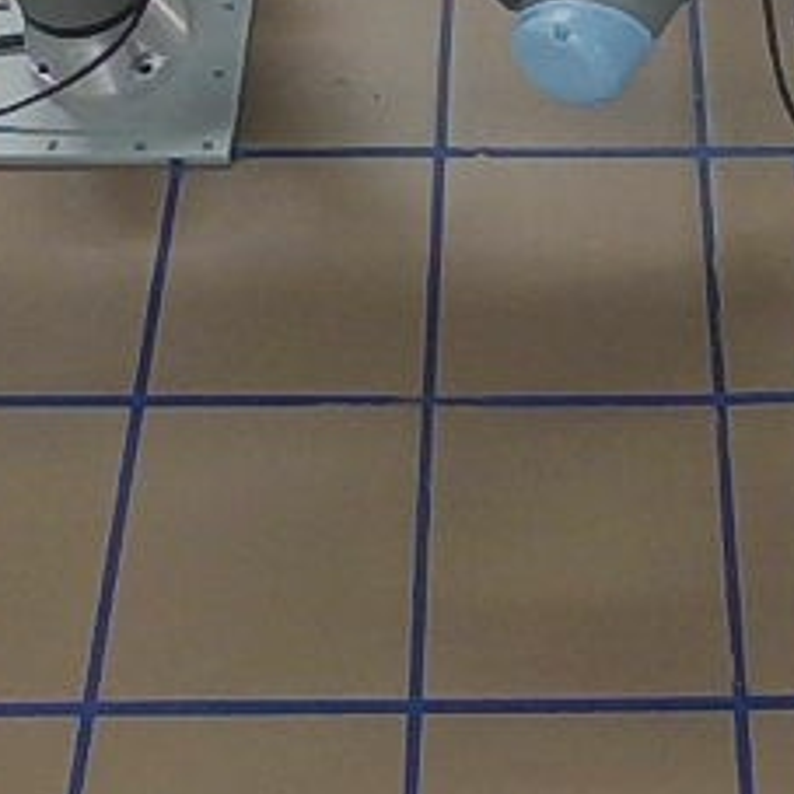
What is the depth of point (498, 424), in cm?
105.3
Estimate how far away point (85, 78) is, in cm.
115.9
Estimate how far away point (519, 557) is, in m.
0.999
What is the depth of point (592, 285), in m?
1.115
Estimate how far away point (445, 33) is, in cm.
124.6
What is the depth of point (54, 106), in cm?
118.3
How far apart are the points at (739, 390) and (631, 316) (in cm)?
10.9
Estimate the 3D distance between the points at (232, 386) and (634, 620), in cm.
37.8
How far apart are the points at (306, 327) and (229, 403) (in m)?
0.089
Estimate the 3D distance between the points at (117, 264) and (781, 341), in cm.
57.7
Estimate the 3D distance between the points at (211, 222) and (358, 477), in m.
0.278
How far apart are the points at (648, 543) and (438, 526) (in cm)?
16.4
